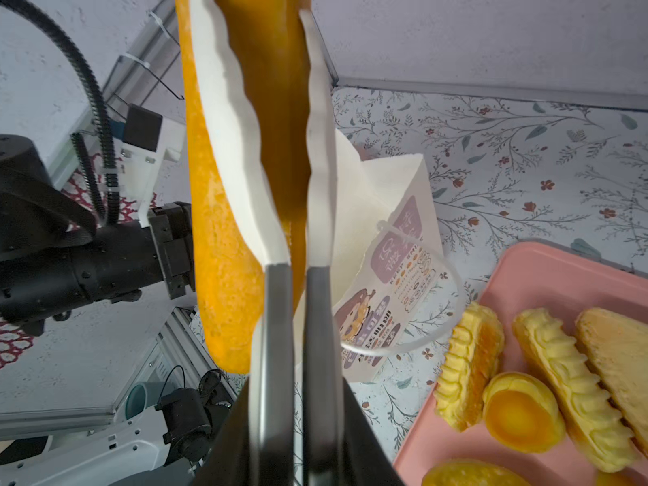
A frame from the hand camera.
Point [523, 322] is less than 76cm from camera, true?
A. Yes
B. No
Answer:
A
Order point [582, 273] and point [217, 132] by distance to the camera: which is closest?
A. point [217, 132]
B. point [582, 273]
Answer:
A
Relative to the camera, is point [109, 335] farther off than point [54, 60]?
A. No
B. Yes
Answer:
B
